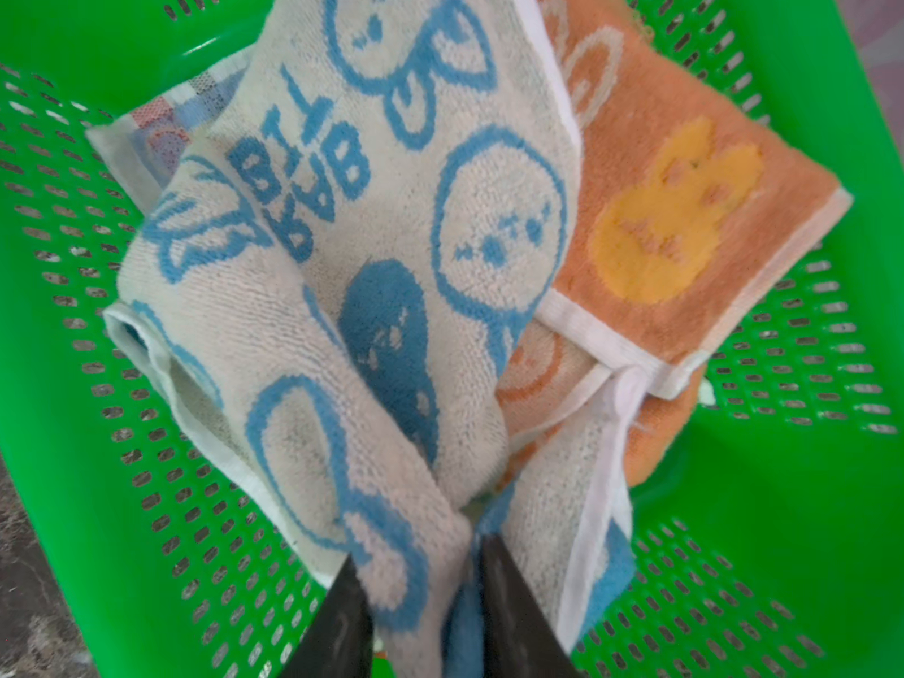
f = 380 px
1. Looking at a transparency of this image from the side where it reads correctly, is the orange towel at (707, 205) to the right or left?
right
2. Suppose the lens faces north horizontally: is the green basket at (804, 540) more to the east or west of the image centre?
east
